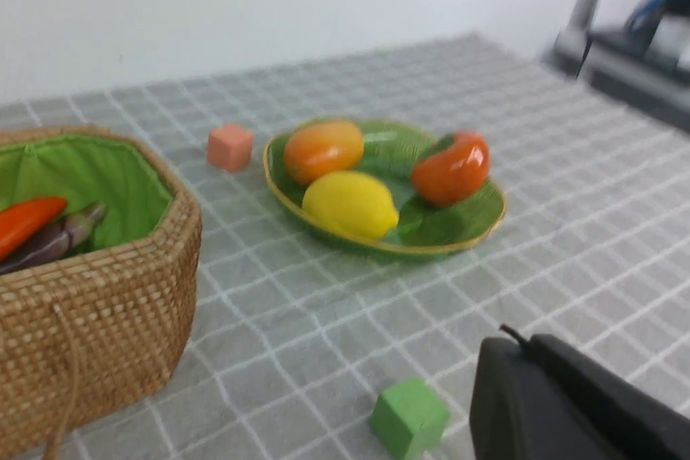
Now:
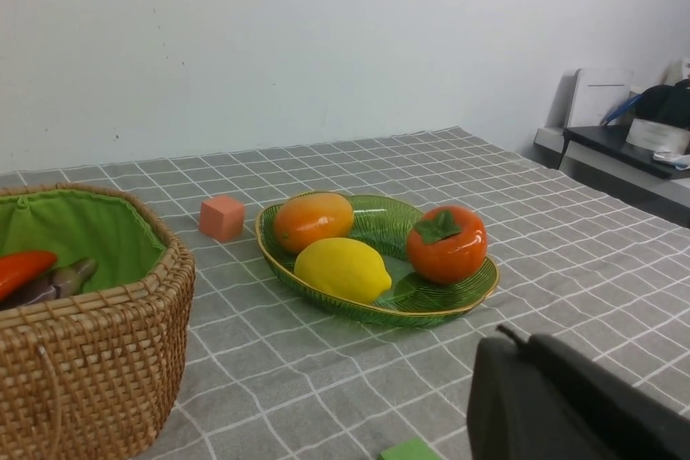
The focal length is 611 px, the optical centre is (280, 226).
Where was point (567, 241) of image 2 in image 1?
[579, 161]
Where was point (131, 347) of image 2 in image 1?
[143, 299]
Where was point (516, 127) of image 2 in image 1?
[537, 27]
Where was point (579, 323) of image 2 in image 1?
[583, 252]
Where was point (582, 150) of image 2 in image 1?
[604, 54]
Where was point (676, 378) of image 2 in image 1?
[675, 309]
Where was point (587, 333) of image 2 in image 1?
[591, 262]
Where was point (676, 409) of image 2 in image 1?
[672, 339]
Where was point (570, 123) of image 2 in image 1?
[594, 21]
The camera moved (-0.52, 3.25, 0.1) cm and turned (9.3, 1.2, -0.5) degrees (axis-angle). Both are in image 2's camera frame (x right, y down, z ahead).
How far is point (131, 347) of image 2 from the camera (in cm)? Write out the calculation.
In image 1: (143, 299)
Lens distortion: small
With the camera's turn undone = (143, 299) rotated by (-9.3, -1.2, 0.5) degrees = (124, 402)
Parallax in y = 402 - 347 = 55 px
Pixels from centre = 402 - 226 = 176 px
Depth = (focal length * move down - pixels from centre * move ahead) / parallax = (611 * 3.25 - 176 * 0.1) / 55 = (1985.75 - 17.6) / 55 = 1968.15 / 55 = 35.8 cm
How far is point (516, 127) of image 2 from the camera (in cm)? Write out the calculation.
In image 1: (537, 27)
Lens distortion: small
With the camera's turn undone = (537, 27) rotated by (-9.3, -1.2, 0.5) degrees = (514, 135)
Parallax in y = 135 - 127 = 8 px, too small to triangulate
Estimated depth ≈ 136.2 cm
